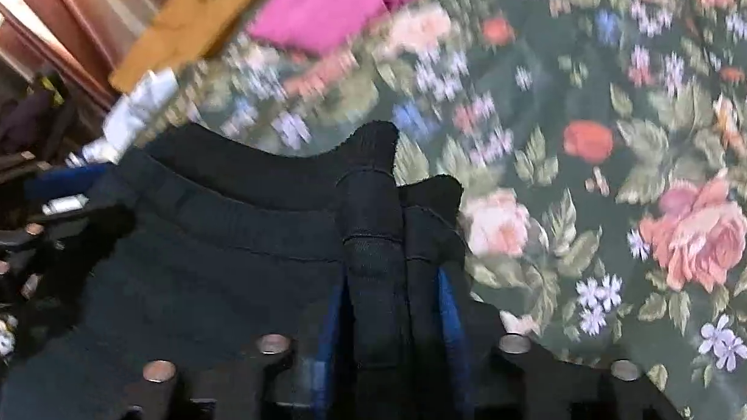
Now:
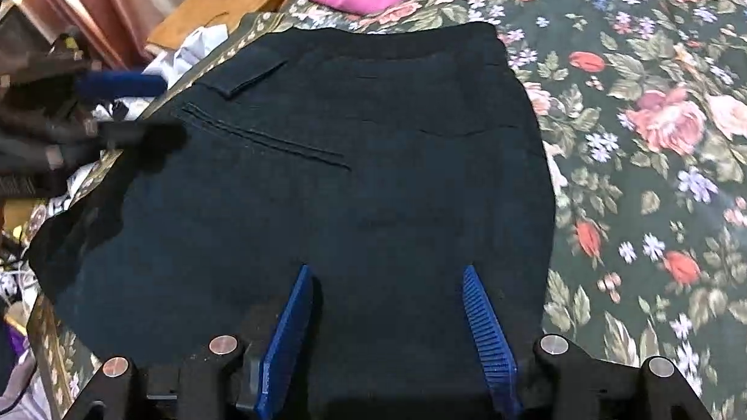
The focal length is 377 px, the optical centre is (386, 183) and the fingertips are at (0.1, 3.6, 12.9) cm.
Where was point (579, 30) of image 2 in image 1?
[577, 86]
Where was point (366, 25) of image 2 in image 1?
[286, 97]
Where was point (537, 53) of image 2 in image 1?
[514, 134]
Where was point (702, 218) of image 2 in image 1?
[720, 394]
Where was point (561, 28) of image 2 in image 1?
[550, 83]
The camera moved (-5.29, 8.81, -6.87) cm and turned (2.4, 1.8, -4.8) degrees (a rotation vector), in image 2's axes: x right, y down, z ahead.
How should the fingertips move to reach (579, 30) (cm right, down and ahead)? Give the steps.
Match in image 1: (577, 86)
Lens distortion: too large to triangulate
Depth: about 26.0 cm
Right of the camera: about 15.8 cm
Down from the camera: about -12.6 cm
From the fingertips = (right, down, depth) - fingertips = (15.8, -12.6, 26.0) - (0.1, 3.6, 12.9) = (15.7, -16.2, 13.1) cm
If I closed now, would that point be between the fingertips? no
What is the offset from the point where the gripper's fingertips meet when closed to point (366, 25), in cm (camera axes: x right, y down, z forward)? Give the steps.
Match in image 1: (286, 97)
Lens distortion: small
Without the rotation = (286, 97) rotated by (-2.4, -1.8, 4.8) degrees = (281, 104)
Parallax in x = 281 - 366 = -85 px
Pixels from centre = 281 - 386 = -105 px
Depth = (focal length * move right - pixels from centre * move ahead) / parallax = (377 * (-5.29) - (-105) * (-6.87)) / (-85) = (-1994.33 - 721.35) / (-85) = -2715.68 / (-85) = 31.9 cm
Right of the camera: about -1.8 cm
Down from the camera: about -14.3 cm
From the fingertips = (right, down, depth) - fingertips = (-1.8, -14.3, 31.9) - (0.1, 3.6, 12.9) = (-1.9, -17.9, 19.0) cm
If I closed now, would that point be between the fingertips? no
